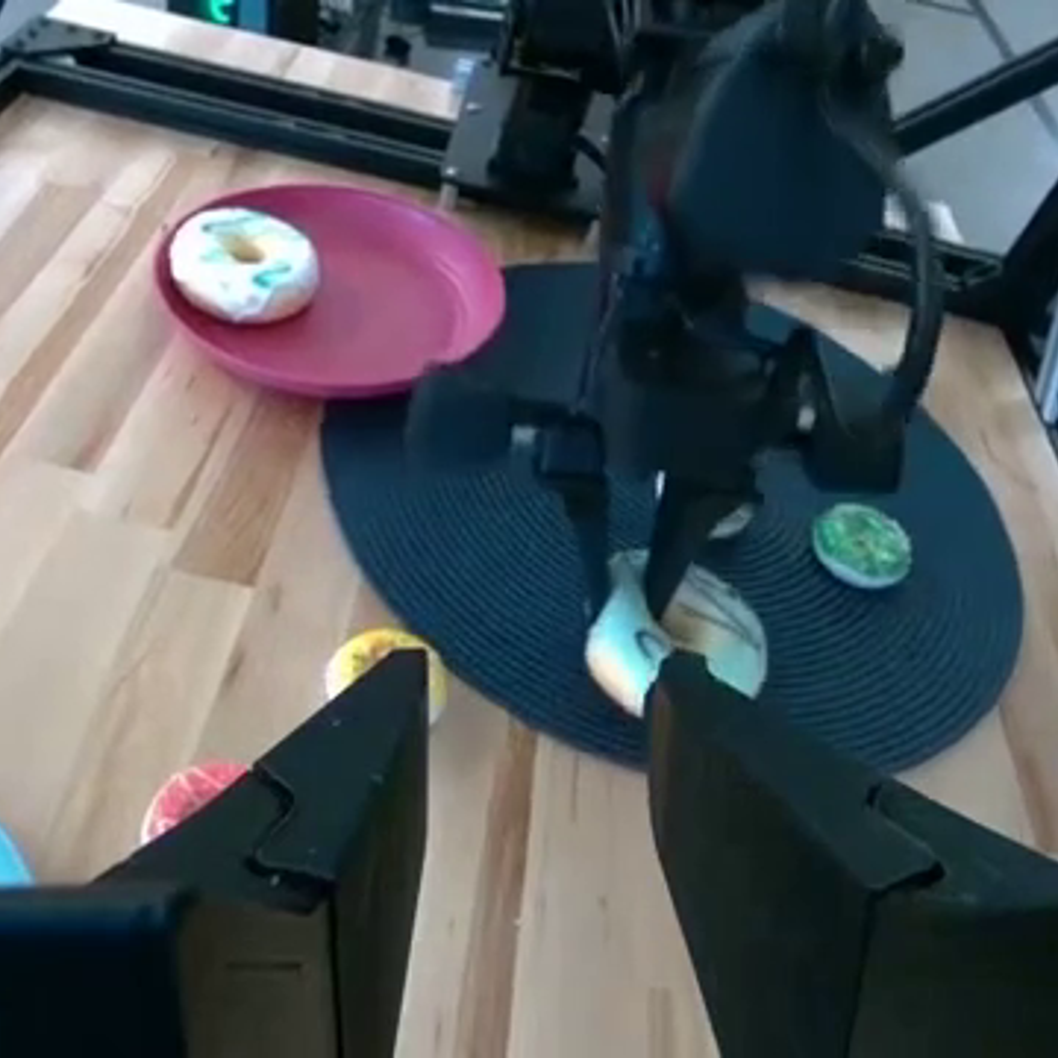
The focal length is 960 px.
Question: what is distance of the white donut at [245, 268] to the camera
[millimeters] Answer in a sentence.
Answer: From the viewpoint of this photo, the white donut at [245, 268] is 517 mm away.

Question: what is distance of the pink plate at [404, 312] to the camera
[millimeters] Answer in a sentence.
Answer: From the viewpoint of this photo, the pink plate at [404, 312] is 569 mm away.

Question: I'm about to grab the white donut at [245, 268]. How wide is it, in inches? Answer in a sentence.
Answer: Measured across, the white donut at [245, 268] comes to 3.1 in.

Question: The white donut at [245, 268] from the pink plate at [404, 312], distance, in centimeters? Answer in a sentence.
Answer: distance from the white donut at [245, 268] to the pink plate at [404, 312] is roughly 9.8 cm

